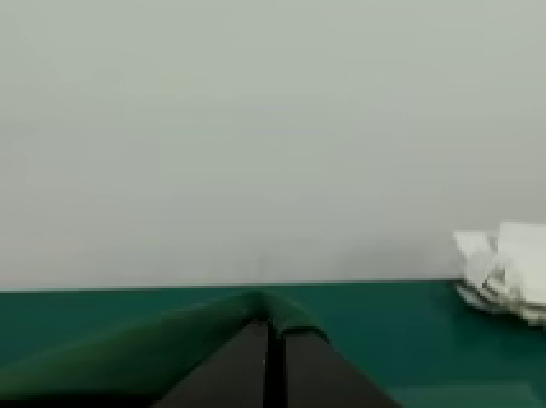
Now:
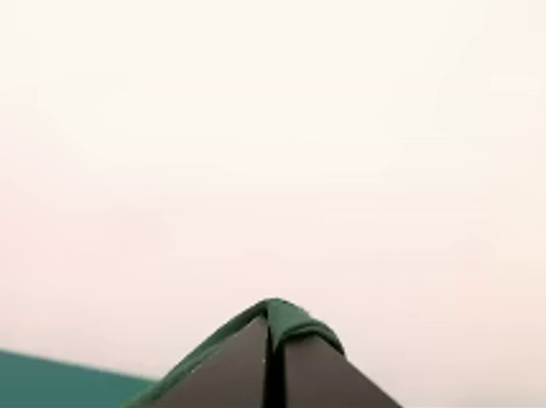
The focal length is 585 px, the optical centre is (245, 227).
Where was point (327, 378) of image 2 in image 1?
on the gripper
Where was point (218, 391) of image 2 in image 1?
on the gripper
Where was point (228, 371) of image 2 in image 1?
on the gripper
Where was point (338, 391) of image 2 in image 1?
on the gripper
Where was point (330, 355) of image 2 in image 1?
on the gripper
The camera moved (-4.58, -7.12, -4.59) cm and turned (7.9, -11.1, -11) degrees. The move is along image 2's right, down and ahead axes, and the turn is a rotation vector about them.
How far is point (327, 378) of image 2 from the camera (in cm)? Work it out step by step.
In image 1: it moves with the camera, so can't triangulate
Depth by eye ≈ 12.1 cm
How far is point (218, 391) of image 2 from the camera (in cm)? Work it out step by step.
In image 1: it moves with the camera, so can't triangulate
Depth by eye ≈ 11.1 cm
